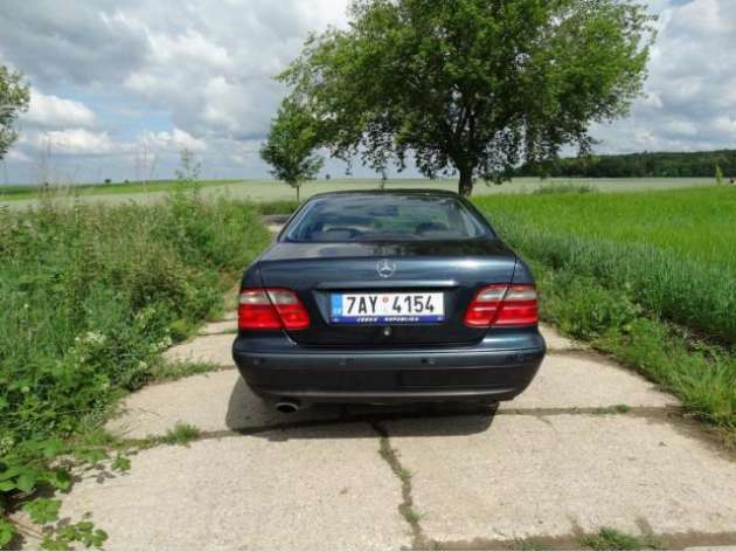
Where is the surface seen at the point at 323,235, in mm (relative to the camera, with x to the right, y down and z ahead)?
(-287, -257, 3203)

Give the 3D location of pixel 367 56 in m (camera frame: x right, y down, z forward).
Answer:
(-0.02, -8.67, 19.91)

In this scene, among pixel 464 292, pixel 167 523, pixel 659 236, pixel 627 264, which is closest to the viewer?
pixel 167 523

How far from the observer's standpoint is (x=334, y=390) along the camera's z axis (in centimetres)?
260

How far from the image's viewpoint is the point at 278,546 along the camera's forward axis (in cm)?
202

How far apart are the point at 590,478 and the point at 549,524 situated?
476mm

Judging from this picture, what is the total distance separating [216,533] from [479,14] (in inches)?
793

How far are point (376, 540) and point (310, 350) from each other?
95 centimetres

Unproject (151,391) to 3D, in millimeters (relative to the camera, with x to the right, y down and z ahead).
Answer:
(-1614, 857, 3746)

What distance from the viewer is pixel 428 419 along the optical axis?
314cm

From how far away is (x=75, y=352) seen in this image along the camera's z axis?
3.23m

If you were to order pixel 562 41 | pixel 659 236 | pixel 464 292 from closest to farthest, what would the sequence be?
pixel 464 292, pixel 659 236, pixel 562 41

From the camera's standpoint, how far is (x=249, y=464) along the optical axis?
2.64 meters

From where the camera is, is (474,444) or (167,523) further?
(474,444)

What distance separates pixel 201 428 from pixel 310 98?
22781 mm

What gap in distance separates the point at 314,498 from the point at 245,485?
366 mm

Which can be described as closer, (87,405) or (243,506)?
(243,506)

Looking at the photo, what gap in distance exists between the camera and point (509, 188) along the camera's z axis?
41750 mm

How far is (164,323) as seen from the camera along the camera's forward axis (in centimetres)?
491

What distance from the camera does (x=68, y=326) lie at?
3.98 meters

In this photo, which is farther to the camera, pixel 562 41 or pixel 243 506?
pixel 562 41

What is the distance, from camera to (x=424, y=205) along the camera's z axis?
357cm

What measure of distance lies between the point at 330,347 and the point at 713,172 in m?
72.6
